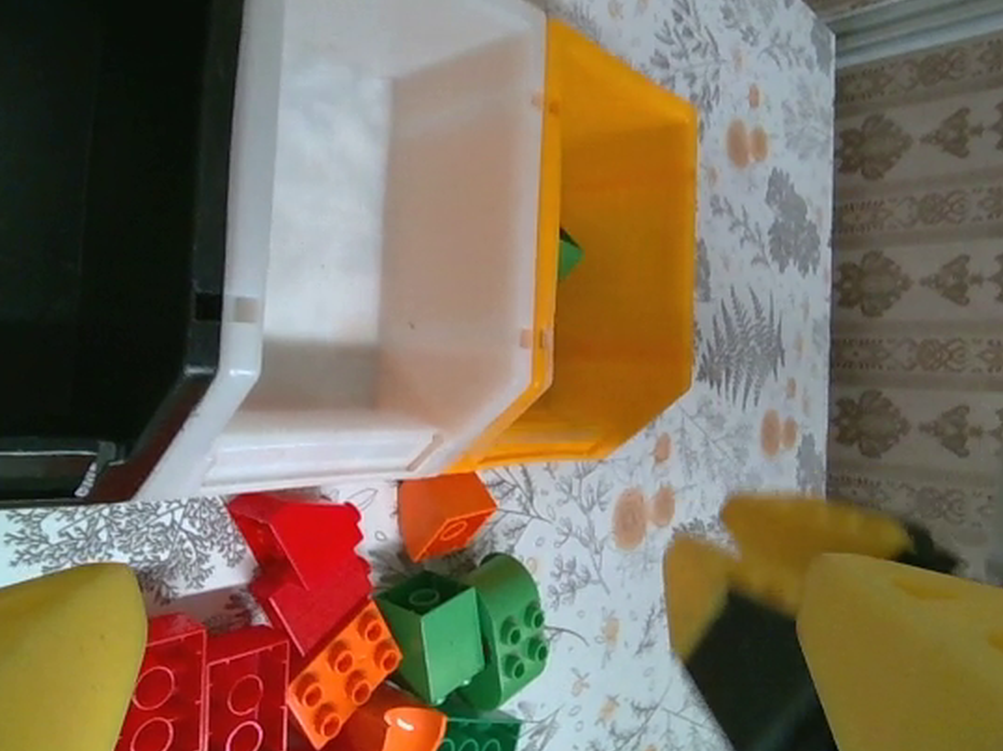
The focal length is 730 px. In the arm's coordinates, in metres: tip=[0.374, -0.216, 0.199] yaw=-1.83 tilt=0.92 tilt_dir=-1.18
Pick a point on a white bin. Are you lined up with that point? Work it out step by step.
White bin: pixel (394, 196)
Where the gripper would land if lowered straight down: (89, 477)
Gap right in the picture ≈ 0.134 m
Gap up in the picture ≈ 0.101 m
Picture right, in the arm's axes = (cos(yaw), sin(yaw)) = (cos(-1.83), sin(-1.83)) = (-0.256, -0.967)
Picture up, in the arm's axes = (-sin(yaw), cos(yaw)) = (0.967, -0.256)
Move = gap right * picture right + gap up * picture up = 0.134 * (-0.256, -0.967) + 0.101 * (0.967, -0.256) = (0.063, -0.155) m
New position = tip + move = (0.374, -0.216) + (0.063, -0.155) = (0.437, -0.371) m
Length of the move = sqrt(0.063^2 + (-0.155)^2) = 0.167 m
Lined up (within 0.02 m)? 0.167 >= 0.02, so no
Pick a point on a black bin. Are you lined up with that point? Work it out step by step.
Black bin: pixel (23, 157)
Where the gripper would land if lowered straight down: (89, 477)
Gap right in the picture ≈ -0.007 m
Gap up in the picture ≈ 0.093 m
Picture right, in the arm's axes = (cos(yaw), sin(yaw)) = (cos(-1.83), sin(-1.83)) = (-0.256, -0.967)
Picture up, in the arm's axes = (-sin(yaw), cos(yaw)) = (0.967, -0.256)
Move = gap right * picture right + gap up * picture up = -0.007 * (-0.256, -0.967) + 0.093 * (0.967, -0.256) = (0.092, -0.017) m
New position = tip + move = (0.374, -0.216) + (0.092, -0.017) = (0.466, -0.233) m
Length of the move = sqrt(0.092^2 + (-0.017)^2) = 0.094 m
Lined up (within 0.02 m)? 0.094 >= 0.02, so no
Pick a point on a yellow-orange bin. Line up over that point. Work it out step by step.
Yellow-orange bin: pixel (619, 289)
Where the gripper would land if lowered straight down: (89, 477)
Gap right in the picture ≈ 0.252 m
Gap up in the picture ≈ 0.064 m
Picture right, in the arm's axes = (cos(yaw), sin(yaw)) = (cos(-1.83), sin(-1.83)) = (-0.256, -0.967)
Picture up, in the arm's axes = (-sin(yaw), cos(yaw)) = (0.967, -0.256)
Move = gap right * picture right + gap up * picture up = 0.252 * (-0.256, -0.967) + 0.064 * (0.967, -0.256) = (-0.003, -0.260) m
New position = tip + move = (0.374, -0.216) + (-0.003, -0.260) = (0.371, -0.476) m
Length of the move = sqrt((-0.003)^2 + (-0.260)^2) = 0.260 m
Lined up to begin with (within 0.02 m)? 0.260 >= 0.02, so no
